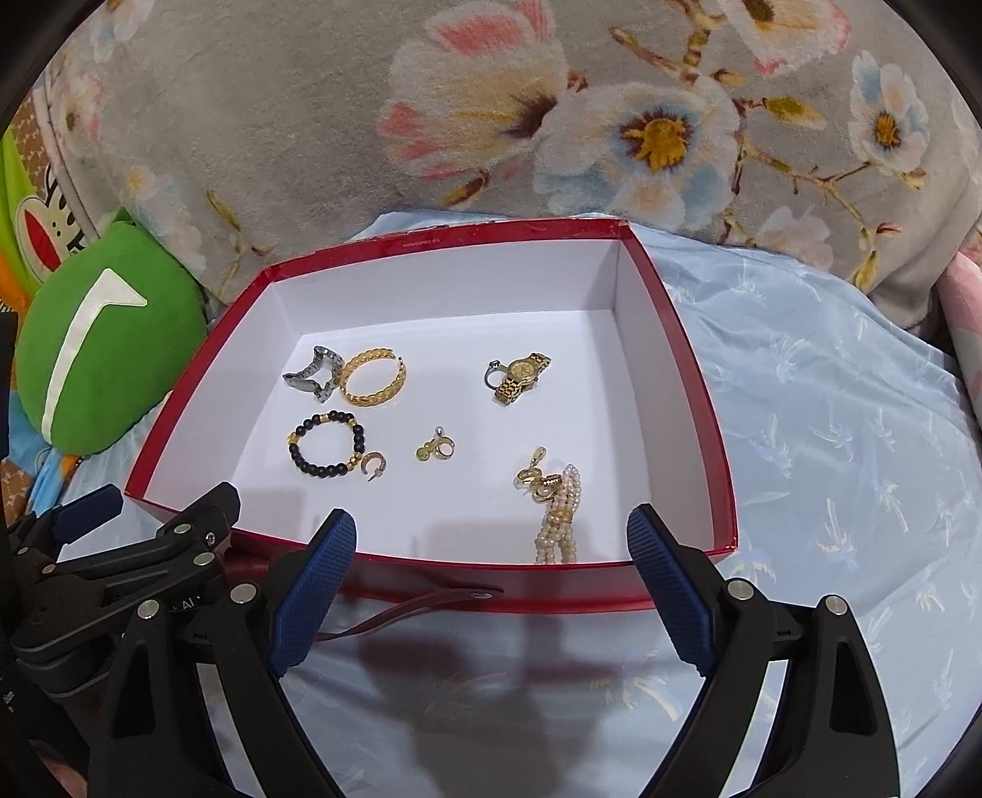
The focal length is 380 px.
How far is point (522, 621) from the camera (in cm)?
17.8
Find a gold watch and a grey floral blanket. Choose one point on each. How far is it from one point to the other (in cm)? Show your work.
Gold watch: pixel (521, 375), depth ≈ 27.0 cm
Grey floral blanket: pixel (552, 123), depth ≈ 26.8 cm
Offset across the image ≈ 23.6 cm
Depth offset = 27.0 − 26.8 = 0.2 cm
Straight-line distance = √(offset across the image² + depth offset²) = √(23.6² + 0.2²) = 23.6 cm
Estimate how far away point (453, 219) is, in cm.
35.8
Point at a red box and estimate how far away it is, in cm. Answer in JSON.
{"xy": [687, 368], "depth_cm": 16.5}
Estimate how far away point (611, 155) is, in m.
0.289
